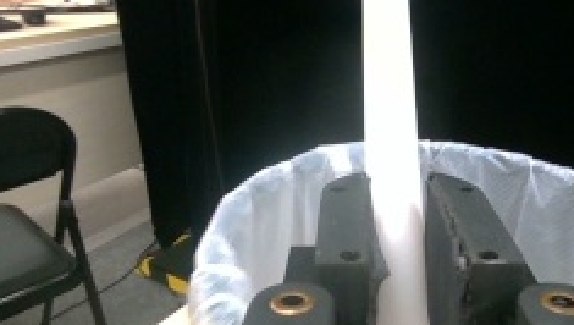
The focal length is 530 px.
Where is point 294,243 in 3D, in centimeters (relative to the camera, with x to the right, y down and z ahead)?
(0.5, 4.8, 31.3)

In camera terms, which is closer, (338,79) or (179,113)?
(338,79)

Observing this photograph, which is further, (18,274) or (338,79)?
(338,79)

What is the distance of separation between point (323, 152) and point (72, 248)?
982mm

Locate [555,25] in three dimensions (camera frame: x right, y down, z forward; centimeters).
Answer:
(55.7, -28.5, 105.5)

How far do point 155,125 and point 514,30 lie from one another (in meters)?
0.973

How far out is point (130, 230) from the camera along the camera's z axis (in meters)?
2.030

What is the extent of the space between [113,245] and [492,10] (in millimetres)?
1470

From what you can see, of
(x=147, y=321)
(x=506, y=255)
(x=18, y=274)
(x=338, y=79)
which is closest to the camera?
(x=506, y=255)

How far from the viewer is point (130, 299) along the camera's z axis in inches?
65.86

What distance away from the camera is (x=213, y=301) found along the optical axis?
0.198 m

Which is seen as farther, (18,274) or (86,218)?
(86,218)

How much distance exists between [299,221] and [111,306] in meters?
1.484

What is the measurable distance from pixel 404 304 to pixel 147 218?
207.9 cm

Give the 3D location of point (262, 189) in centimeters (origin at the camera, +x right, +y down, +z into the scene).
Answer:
(-1.2, 1.5, 28.5)

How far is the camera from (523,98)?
114.2 cm

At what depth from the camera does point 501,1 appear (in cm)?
111.4

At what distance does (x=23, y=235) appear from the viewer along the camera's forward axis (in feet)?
3.919

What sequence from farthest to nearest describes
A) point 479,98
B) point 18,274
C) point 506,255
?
point 479,98, point 18,274, point 506,255

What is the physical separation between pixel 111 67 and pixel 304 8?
0.705m

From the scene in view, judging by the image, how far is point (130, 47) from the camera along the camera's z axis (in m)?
1.402

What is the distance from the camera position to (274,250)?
300 millimetres

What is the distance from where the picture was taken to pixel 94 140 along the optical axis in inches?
72.10
